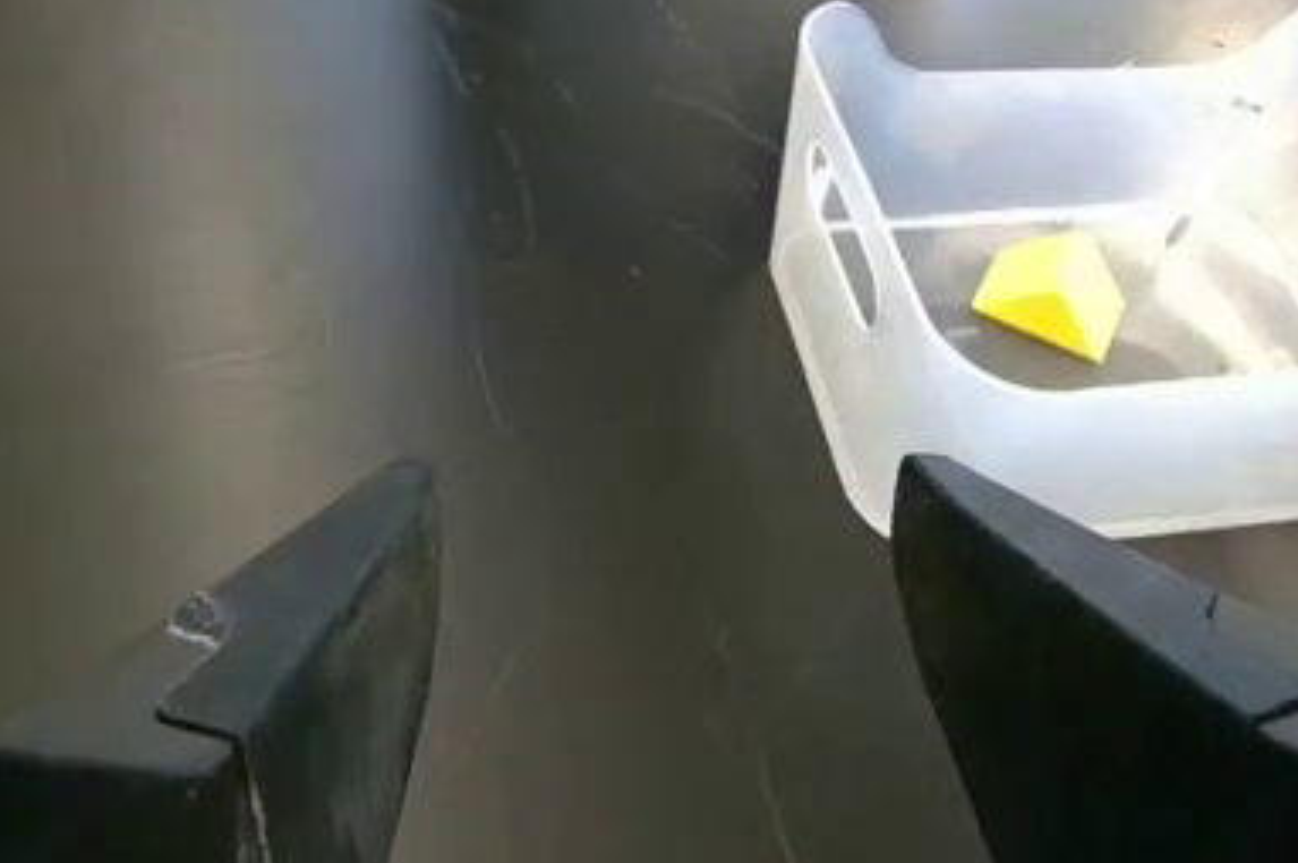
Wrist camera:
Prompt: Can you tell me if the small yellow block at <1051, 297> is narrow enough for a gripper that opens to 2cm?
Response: Nope

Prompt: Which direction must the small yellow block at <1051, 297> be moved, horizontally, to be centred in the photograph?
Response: left

